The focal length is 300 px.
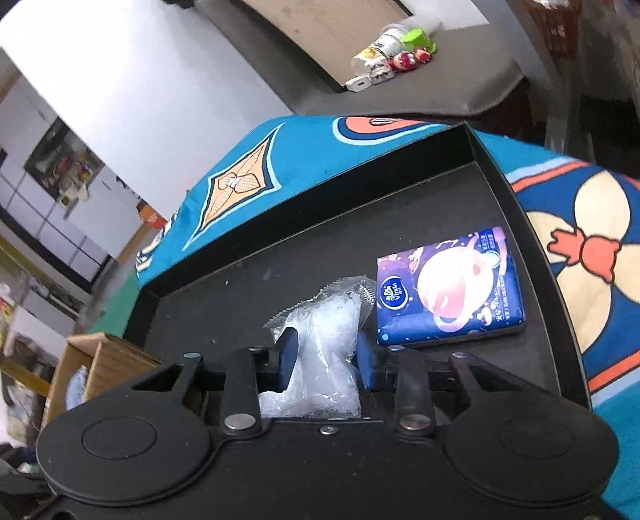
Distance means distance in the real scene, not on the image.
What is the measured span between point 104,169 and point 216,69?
146.4cm

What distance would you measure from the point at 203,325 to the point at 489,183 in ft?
0.842

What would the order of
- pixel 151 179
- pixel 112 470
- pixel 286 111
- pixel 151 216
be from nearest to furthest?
pixel 112 470 < pixel 151 179 < pixel 286 111 < pixel 151 216

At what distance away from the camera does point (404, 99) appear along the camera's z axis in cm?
35.6

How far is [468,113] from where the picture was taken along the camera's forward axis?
0.249 m

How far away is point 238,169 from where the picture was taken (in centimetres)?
43.4

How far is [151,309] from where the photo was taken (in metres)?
0.332

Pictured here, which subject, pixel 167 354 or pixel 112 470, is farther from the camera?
pixel 167 354

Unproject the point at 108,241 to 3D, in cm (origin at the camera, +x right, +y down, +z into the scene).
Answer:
(-191.1, -19.5, 206.9)

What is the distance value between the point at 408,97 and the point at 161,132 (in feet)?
3.988

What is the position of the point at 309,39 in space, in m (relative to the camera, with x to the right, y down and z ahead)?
(-0.038, -0.446, 0.468)

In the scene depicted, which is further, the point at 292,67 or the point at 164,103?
the point at 164,103

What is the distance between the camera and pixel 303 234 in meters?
0.235

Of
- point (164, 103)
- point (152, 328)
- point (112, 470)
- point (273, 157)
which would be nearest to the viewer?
point (112, 470)

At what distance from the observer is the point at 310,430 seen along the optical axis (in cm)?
5.5

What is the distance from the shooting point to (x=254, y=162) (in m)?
0.409

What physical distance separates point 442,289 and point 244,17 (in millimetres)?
646

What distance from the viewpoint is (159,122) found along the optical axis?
1.086 m

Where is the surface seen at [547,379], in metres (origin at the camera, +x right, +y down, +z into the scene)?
(0.093, 0.049, 0.094)

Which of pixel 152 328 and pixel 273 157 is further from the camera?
pixel 273 157

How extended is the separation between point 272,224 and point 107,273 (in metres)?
3.112

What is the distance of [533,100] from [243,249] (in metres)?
0.459

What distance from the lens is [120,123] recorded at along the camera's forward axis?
97.9 centimetres
